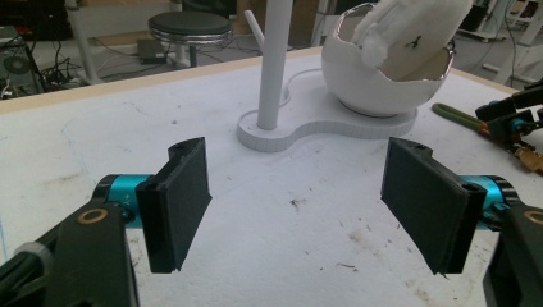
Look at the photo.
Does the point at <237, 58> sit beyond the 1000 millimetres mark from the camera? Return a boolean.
True

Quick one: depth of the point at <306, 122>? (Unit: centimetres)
It's roughly 29.5 centimetres from the lens.

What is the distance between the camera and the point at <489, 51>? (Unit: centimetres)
I'd estimate 307.6 centimetres.

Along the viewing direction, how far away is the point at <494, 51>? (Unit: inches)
Somewhere near 120.9 inches.

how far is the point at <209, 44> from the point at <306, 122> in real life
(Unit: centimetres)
roughly 86.6 centimetres

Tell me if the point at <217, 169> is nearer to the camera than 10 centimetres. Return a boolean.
False

